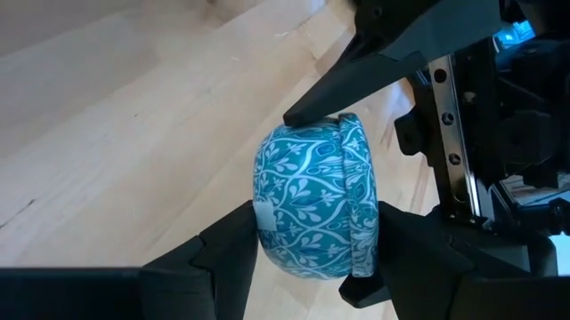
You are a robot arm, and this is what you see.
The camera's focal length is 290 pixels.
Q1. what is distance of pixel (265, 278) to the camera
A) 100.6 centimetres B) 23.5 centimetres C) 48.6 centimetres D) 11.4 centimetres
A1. B)

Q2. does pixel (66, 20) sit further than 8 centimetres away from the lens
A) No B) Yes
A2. B)

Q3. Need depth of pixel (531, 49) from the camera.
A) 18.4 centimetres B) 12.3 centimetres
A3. B)

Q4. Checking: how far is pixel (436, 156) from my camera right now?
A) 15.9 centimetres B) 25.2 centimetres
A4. A)

